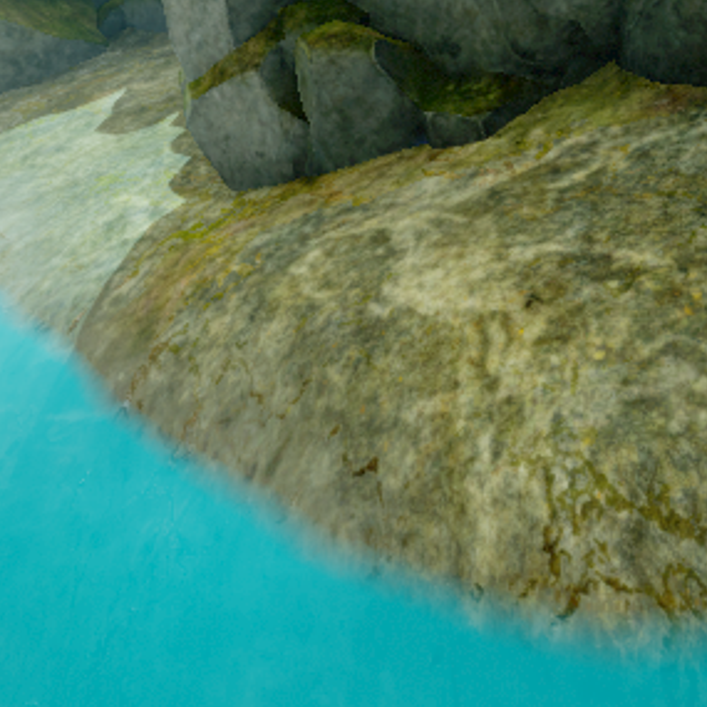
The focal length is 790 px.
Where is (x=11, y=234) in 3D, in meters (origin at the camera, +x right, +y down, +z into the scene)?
(-5.36, -1.97, 13.07)

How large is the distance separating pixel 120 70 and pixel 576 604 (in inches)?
785

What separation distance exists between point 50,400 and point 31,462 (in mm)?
732

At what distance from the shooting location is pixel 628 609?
16.3 feet

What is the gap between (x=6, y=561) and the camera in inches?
345

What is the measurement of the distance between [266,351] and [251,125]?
4262 mm

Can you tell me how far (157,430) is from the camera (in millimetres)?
8002

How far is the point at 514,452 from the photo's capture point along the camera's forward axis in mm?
5451

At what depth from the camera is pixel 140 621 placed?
24.2 feet

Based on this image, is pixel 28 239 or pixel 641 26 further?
pixel 28 239

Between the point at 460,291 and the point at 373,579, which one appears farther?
the point at 460,291

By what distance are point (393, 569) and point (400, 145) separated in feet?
18.7

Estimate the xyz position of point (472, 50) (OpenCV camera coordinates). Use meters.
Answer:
(1.44, -3.64, 9.08)

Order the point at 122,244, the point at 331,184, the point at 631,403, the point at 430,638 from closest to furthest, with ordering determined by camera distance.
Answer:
the point at 631,403 < the point at 430,638 < the point at 331,184 < the point at 122,244

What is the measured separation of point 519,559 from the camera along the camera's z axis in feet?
17.4

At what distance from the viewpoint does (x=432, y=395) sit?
6.06 meters

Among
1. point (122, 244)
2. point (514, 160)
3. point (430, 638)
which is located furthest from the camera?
point (122, 244)

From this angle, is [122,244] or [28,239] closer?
[122,244]

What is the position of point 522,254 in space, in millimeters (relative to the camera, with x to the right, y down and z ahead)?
(1450, -864, 6590)

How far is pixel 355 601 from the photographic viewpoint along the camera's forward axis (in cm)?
604

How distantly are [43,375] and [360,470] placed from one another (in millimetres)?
5280

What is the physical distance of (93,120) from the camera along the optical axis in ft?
57.4

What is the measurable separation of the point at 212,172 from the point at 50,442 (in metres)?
5.14
